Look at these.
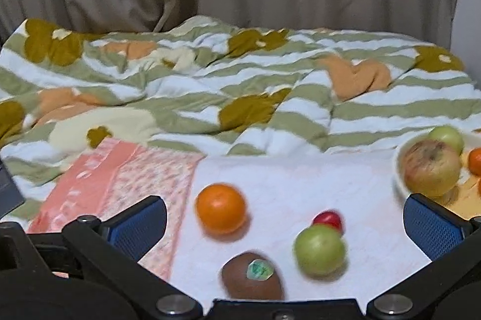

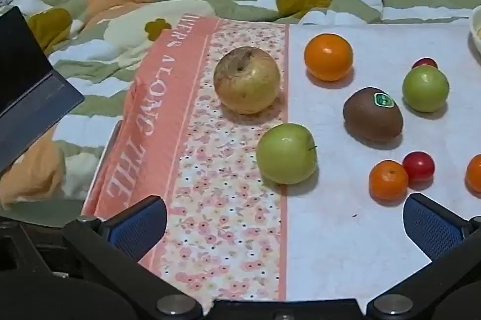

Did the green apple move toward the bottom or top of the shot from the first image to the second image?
Top.

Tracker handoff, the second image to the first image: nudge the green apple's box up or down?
Down.

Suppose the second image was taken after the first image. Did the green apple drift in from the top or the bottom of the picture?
The bottom.

